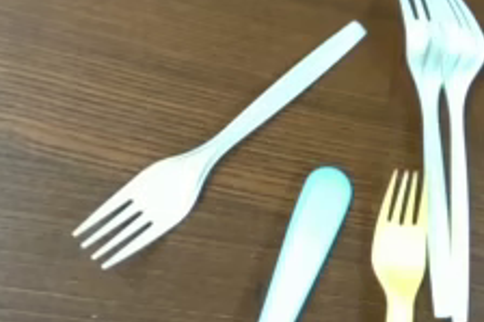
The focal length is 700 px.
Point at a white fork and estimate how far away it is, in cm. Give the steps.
Location: (143, 210)
Endpoints: (93, 252), (361, 28)
Size in pixels = √((361 − 93)² + (252 − 28)²) = 349 px
Actual size ≈ 16.2 cm
Depth = focal length × actual size / size in pixels = 700 × 16.2 / 349 = 32.5 cm
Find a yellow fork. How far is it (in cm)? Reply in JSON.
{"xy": [398, 243], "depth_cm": 31.7}
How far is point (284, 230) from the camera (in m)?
0.312
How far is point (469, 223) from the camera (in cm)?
33.2
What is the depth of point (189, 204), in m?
0.301
